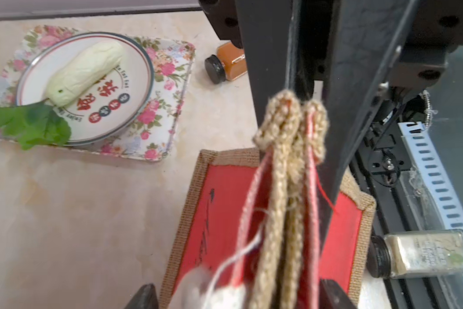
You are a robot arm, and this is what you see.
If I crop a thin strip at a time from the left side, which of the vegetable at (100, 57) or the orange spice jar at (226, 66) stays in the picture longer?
the orange spice jar
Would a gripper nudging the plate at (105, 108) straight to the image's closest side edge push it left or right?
left
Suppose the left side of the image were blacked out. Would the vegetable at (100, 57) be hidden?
yes
